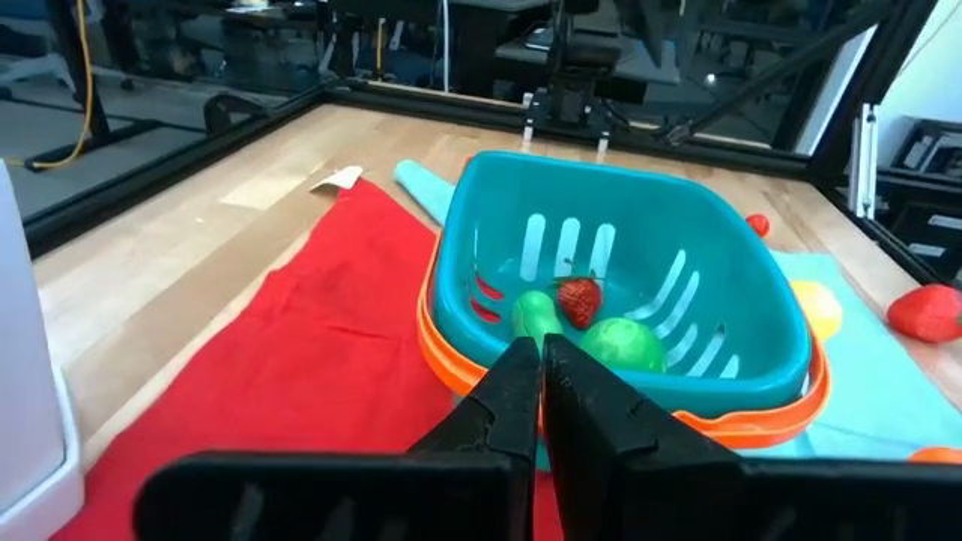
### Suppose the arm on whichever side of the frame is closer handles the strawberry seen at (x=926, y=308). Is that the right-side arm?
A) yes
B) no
A

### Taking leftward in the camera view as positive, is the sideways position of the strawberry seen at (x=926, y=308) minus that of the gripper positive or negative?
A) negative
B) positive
A

